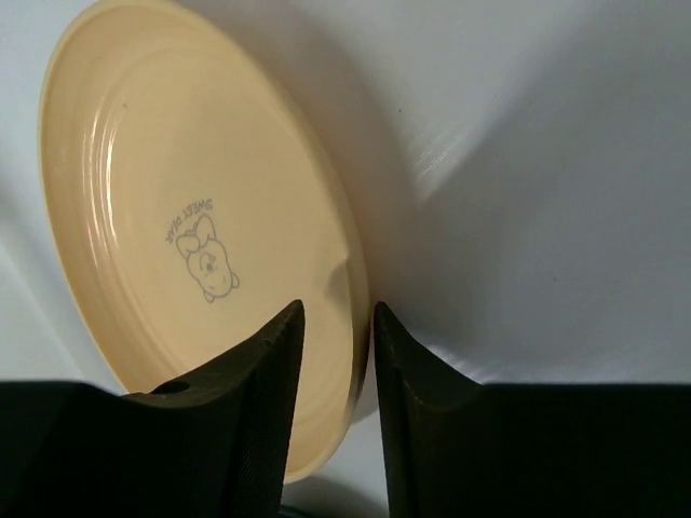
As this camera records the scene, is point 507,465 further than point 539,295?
No

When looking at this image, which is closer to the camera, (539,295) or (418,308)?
(539,295)

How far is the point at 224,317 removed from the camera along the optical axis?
196 mm

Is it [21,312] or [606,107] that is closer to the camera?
[606,107]

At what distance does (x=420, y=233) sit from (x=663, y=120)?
67 millimetres

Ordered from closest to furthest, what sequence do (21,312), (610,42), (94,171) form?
(610,42) < (94,171) < (21,312)

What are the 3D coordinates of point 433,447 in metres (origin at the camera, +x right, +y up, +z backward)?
(0.009, -0.023, -0.050)

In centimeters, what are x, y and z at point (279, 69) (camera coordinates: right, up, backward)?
(-2.6, 6.4, -14.5)

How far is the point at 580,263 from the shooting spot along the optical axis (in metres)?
0.110

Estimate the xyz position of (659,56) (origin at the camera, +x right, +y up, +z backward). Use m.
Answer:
(0.065, 0.043, -0.090)

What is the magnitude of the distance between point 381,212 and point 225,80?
0.244ft

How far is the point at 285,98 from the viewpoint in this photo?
138mm

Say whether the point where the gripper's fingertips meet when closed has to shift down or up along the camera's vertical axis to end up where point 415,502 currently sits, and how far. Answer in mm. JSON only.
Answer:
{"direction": "down", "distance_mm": 23}

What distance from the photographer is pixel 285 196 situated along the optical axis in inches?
6.01

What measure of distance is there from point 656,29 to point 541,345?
0.082 metres

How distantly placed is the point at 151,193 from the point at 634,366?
0.656 feet

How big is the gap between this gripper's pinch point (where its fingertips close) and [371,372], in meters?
0.031

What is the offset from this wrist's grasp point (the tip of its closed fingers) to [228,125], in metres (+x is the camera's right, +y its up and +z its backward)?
(-0.041, 0.068, -0.008)

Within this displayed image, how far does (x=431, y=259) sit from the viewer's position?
0.135m

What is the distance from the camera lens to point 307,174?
0.473ft

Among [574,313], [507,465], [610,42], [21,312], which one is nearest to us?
[507,465]

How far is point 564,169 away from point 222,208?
12.7cm

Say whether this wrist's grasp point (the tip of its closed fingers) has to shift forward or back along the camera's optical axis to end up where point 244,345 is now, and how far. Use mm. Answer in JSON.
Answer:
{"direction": "back", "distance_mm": 48}

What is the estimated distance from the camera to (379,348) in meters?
0.129

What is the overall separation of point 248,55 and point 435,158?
0.073m

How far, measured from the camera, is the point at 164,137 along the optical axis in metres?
0.181

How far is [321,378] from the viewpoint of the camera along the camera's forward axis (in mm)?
167
